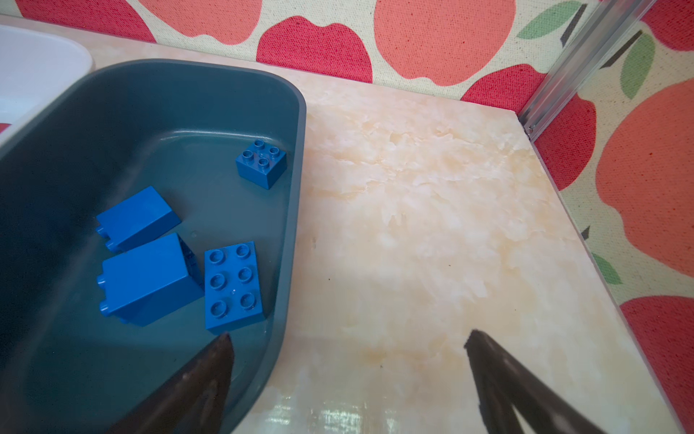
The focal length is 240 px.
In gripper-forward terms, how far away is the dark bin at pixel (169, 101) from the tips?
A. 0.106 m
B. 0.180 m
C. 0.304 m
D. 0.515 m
B

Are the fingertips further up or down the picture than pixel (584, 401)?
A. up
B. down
A

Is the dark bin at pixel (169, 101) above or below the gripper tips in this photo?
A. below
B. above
B

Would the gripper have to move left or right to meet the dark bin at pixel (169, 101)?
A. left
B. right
A

